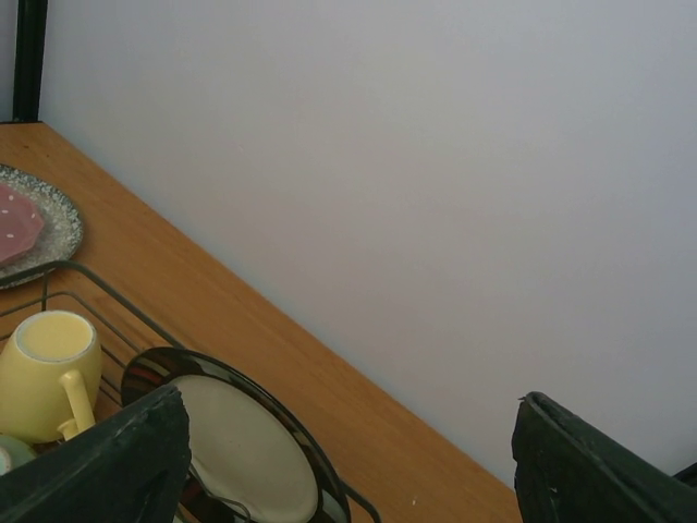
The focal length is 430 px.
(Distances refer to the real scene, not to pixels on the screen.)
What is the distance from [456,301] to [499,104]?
251mm

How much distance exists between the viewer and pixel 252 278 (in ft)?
2.32

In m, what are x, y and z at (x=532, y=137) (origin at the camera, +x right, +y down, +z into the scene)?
(0.205, -0.136, 0.473)

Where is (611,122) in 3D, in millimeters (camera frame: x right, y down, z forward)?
(273, -142, 438)

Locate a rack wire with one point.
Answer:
(109,299)

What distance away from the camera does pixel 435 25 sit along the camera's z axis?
1.566 ft

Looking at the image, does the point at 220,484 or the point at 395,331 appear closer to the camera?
the point at 220,484

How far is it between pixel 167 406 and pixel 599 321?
54.0cm

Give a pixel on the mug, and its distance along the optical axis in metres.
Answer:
(49, 371), 0.335 metres

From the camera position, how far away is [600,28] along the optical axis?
418 mm

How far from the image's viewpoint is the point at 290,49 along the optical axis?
0.56m

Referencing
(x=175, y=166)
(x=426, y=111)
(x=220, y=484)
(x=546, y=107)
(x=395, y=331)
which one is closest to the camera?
(x=220, y=484)

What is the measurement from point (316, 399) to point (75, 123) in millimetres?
656

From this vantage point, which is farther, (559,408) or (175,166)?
(175,166)

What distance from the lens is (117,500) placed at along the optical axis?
6.9 centimetres

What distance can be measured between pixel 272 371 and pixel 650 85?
547 millimetres

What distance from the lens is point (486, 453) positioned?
0.63 m

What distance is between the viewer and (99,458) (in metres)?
0.06

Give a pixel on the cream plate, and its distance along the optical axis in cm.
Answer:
(244, 453), 34.6 cm

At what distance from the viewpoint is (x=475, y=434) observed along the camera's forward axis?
62.4cm
